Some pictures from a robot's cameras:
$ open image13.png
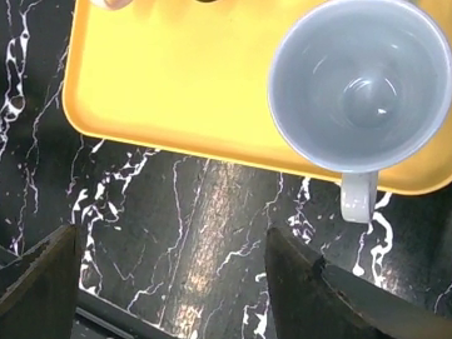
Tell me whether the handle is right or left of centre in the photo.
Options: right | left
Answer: right
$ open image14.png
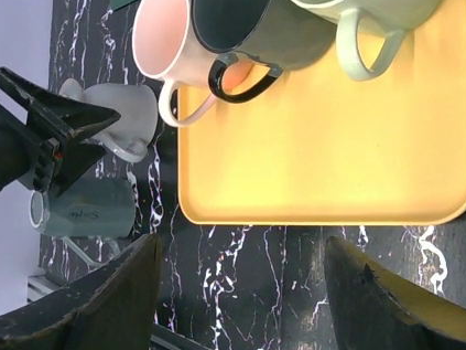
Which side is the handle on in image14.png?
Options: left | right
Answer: right
